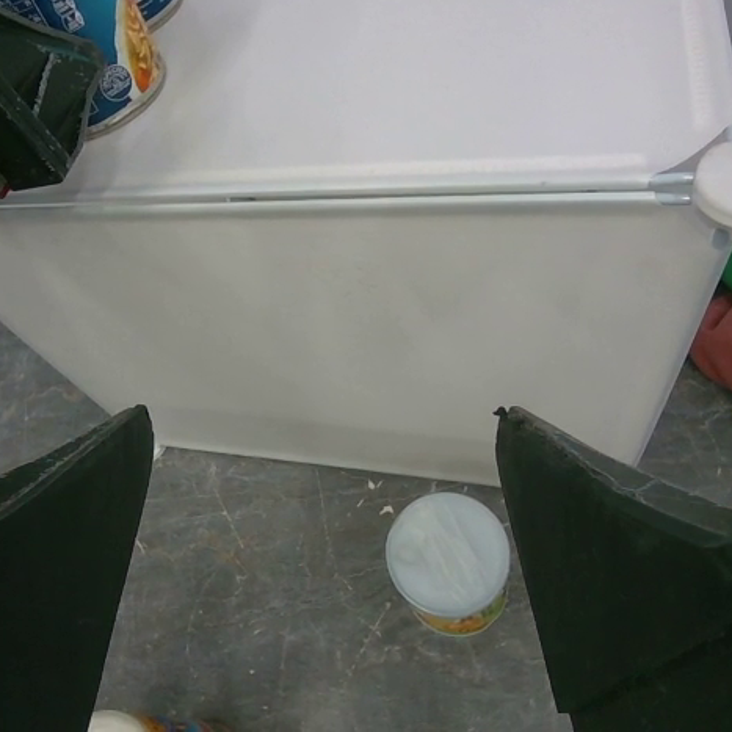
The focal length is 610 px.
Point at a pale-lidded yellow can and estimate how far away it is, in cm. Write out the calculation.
Location: (449, 563)
Edges: (404, 600), (501, 522)
Size in the image = √((501 - 404)² + (600 - 522)²) = 124 px
Physical size ≈ 7.5 cm
Depth = focal length · physical size / size in the image = 610 · 7.5 / 124 = 36.9 cm
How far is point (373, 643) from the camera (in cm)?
43.6
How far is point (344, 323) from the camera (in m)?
0.32
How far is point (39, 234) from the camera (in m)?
0.31
